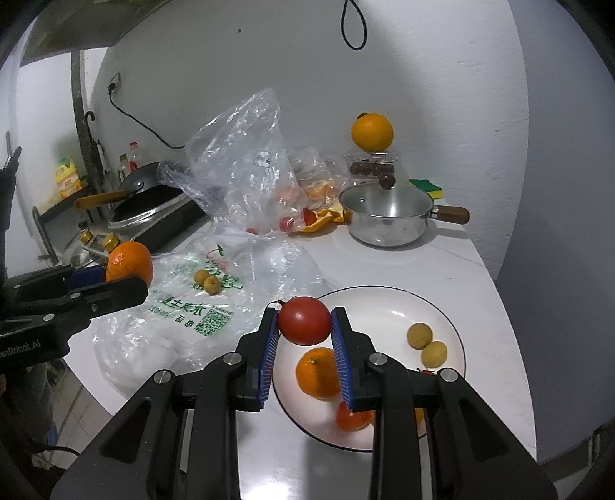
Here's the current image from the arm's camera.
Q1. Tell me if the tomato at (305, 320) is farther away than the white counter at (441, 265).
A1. no

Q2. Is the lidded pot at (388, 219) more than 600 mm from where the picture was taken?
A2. no

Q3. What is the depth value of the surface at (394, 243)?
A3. 356 mm

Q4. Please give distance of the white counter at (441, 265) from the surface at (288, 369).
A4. 269 mm

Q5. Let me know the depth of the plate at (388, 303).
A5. 249 mm

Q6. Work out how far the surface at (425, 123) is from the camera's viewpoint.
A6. 495 mm

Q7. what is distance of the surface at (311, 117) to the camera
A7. 574 mm

